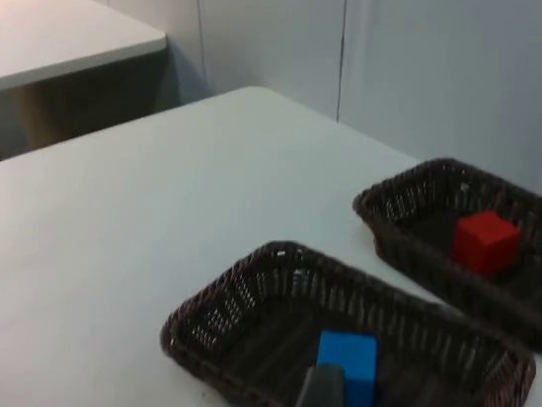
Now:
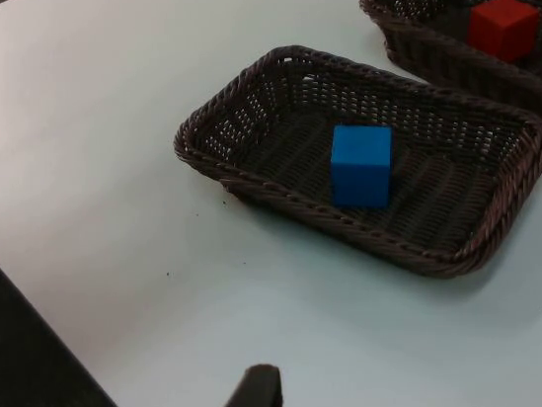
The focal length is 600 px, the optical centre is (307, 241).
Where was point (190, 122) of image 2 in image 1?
[179, 312]
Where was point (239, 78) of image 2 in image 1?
[232, 269]
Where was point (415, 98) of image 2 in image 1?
[401, 306]
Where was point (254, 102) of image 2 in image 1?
[244, 292]
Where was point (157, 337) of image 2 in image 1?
out of view
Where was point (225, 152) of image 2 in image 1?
[210, 343]
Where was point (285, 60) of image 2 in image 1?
[279, 254]
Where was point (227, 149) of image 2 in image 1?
[213, 339]
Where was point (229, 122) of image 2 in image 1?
[218, 312]
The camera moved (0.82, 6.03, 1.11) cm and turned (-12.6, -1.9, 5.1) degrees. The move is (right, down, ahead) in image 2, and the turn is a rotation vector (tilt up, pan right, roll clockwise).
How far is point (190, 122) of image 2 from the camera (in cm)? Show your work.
Match in image 1: (179, 312)
Lens distortion: small
Without the rotation = (179, 312) rotated by (12.6, 1.9, -5.1) degrees = (201, 190)
Shift in y = 190 - 122 = 68 px
Pixels from centre = 190 - 241 = -51 px
Depth = (focal length * move down - pixels from centre * move ahead) / shift = (600 * 6.03 - (-51) * 1.11) / 68 = (3618 - (-56.61)) / 68 = 3674.61 / 68 = 54.0 cm
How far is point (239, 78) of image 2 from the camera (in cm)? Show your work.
Match in image 1: (232, 269)
Lens distortion: small
Without the rotation = (232, 269) rotated by (12.6, 1.9, -5.1) degrees = (248, 142)
Shift in y = 142 - 78 = 64 px
Pixels from centre = 142 - 241 = -99 px
Depth = (focal length * move down - pixels from centre * move ahead) / shift = (600 * 6.03 - (-99) * 1.11) / 64 = (3618 - (-109.89)) / 64 = 3727.89 / 64 = 58.2 cm
